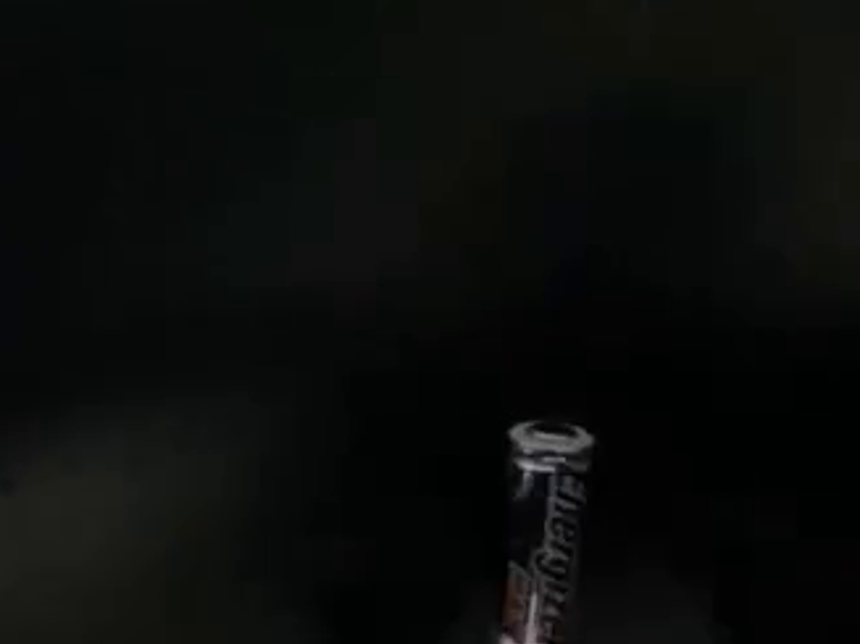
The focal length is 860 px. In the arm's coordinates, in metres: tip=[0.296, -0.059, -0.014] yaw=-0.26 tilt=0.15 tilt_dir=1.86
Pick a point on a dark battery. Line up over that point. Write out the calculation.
Dark battery: pixel (550, 632)
Spot straight below the gripper: (587, 536)
Offset right in the image: about -0.004 m
Offset up in the image: about -0.007 m
Image right, in the arm's axes = (cos(yaw), sin(yaw)) = (cos(-0.26), sin(-0.26)) = (0.966, -0.257)
Image up, in the arm's axes = (-sin(yaw), cos(yaw)) = (0.257, 0.966)
Move = offset right * image right + offset up * image up = -0.004 * (0.966, -0.257) + (-0.007) * (0.257, 0.966) = (-0.006, -0.006) m
Goal = tip + move = (0.296, -0.059) + (-0.006, -0.006) = (0.290, -0.065) m
Distance to move = sqrt((-0.006)^2 + (-0.006)^2) = 0.008 m
Lined up before the move (within 0.02 m)? 0.008 < 0.02, so yes
